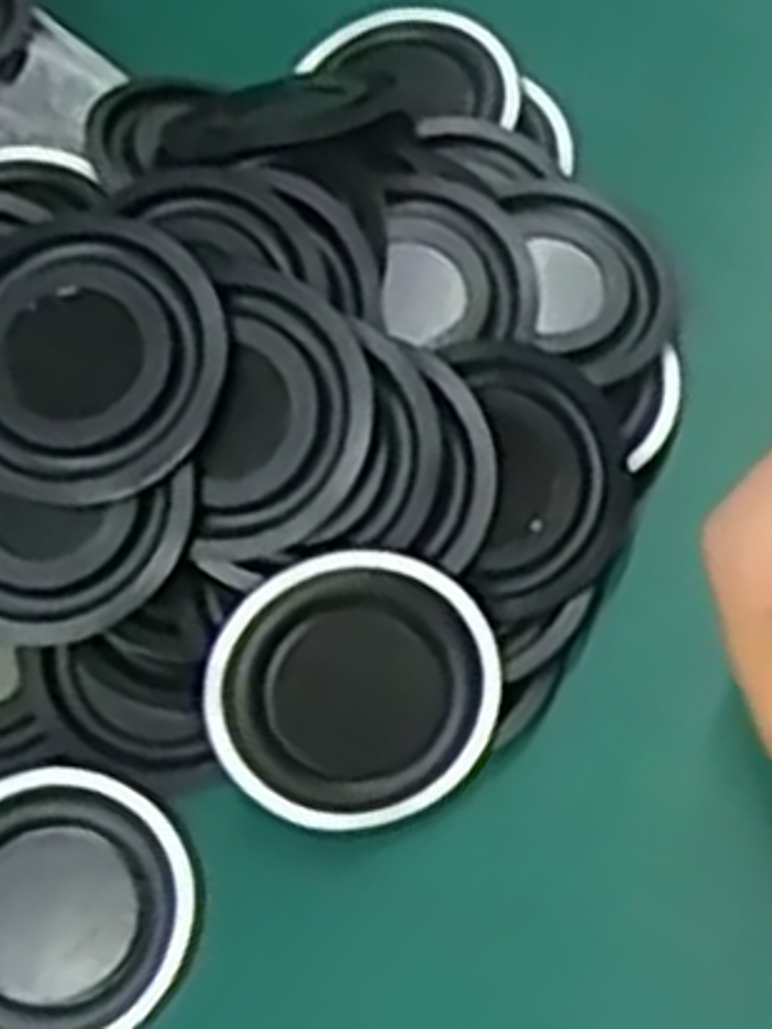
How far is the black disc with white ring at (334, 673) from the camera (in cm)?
25.2
